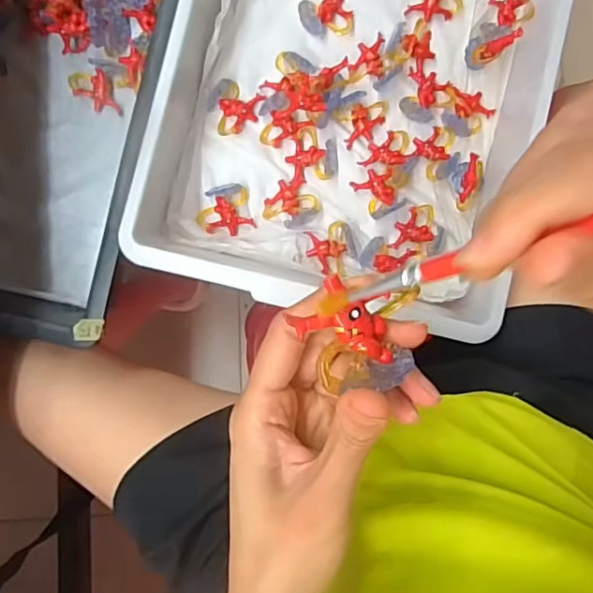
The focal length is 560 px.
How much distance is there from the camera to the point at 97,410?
57.8 centimetres

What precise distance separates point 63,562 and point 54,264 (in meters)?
0.640

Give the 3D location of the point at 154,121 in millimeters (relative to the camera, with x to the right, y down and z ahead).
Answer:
(-123, -156, 482)

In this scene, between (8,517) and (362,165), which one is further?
(8,517)

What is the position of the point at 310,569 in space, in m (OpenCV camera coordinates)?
(0.007, 0.102, 0.230)

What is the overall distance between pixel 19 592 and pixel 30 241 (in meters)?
1.193

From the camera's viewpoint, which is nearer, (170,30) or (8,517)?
(170,30)

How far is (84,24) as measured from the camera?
1.756 ft

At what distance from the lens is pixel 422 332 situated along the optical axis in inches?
9.57

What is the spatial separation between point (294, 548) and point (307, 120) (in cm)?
44.4

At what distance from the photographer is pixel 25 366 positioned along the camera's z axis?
1.797 feet

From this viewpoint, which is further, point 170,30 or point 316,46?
point 316,46

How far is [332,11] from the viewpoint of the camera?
0.556 m

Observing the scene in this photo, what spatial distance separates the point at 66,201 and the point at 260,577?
0.468 m

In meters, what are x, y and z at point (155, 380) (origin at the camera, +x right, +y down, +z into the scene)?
(-0.145, 0.084, 0.621)

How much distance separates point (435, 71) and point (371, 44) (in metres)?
0.075

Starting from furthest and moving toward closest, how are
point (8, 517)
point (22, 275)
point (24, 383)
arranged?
1. point (8, 517)
2. point (22, 275)
3. point (24, 383)

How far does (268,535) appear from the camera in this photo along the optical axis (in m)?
0.232

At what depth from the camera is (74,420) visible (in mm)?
564

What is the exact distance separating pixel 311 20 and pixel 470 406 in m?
0.411

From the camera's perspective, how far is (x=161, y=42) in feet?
1.579

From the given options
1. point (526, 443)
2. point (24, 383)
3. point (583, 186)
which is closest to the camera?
point (583, 186)

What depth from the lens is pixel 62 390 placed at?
1.841 ft
